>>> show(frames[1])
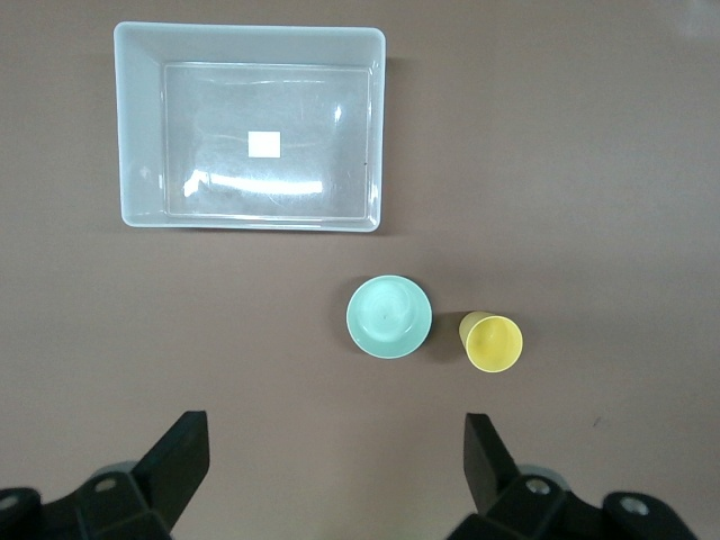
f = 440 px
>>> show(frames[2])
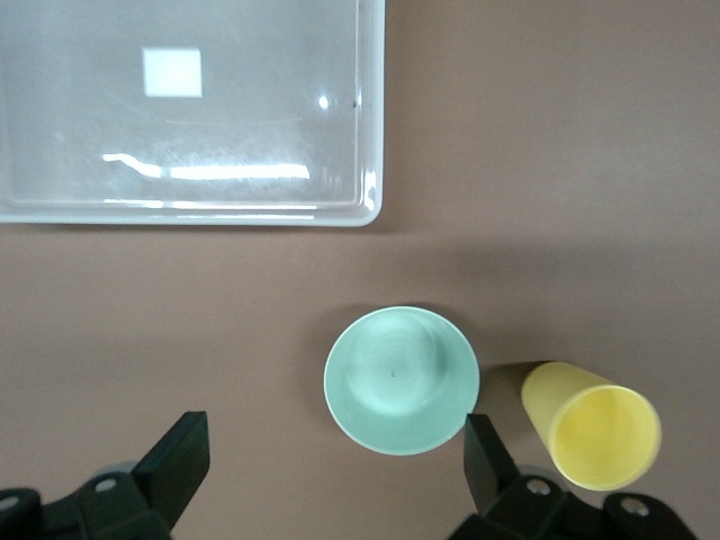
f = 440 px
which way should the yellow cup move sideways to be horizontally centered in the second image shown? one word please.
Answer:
left
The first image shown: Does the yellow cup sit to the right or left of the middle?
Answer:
right
